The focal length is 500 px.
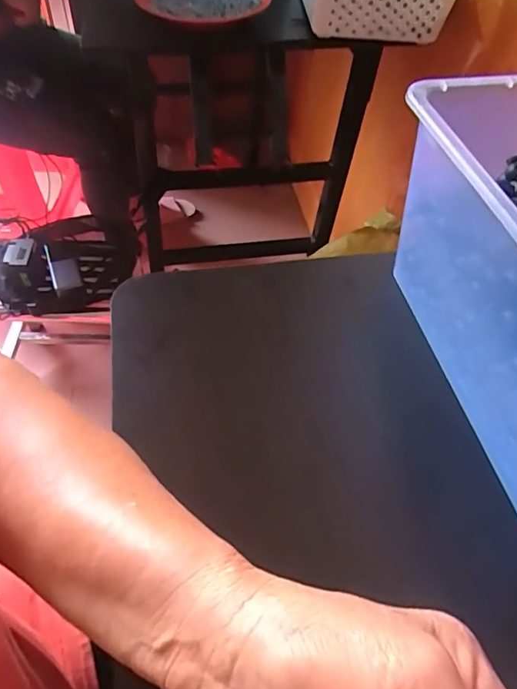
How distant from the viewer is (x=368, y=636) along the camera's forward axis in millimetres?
169

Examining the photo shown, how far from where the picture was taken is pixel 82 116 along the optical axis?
966 mm

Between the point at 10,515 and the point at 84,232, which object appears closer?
the point at 10,515

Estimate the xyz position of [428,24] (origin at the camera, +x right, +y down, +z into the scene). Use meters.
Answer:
(0.237, -0.445, 0.670)

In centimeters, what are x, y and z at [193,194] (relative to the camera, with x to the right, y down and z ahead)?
(-21.8, -50.3, 161.4)

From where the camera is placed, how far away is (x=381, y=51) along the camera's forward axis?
735 mm

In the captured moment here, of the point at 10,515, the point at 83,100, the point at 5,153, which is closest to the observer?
the point at 10,515

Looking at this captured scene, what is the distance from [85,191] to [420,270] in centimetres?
106.1

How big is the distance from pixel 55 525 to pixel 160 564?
55 mm

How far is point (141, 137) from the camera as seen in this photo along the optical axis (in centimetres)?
108.8

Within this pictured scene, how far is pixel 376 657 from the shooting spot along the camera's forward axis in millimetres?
164

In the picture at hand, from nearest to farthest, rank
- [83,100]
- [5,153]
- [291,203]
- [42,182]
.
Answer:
[83,100] < [5,153] < [42,182] < [291,203]

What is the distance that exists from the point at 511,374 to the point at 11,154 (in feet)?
3.648

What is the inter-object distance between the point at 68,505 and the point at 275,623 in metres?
0.106

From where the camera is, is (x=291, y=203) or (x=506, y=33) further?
(x=291, y=203)

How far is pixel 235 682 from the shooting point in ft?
0.577

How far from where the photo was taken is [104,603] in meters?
0.213

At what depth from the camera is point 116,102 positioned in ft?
3.040

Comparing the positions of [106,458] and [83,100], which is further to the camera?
[83,100]

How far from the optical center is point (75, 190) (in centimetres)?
147.0

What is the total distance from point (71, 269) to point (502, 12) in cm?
81.9

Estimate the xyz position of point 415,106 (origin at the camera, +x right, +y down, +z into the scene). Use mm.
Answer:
(95, -146, 298)

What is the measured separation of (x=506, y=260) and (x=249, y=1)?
0.707 meters
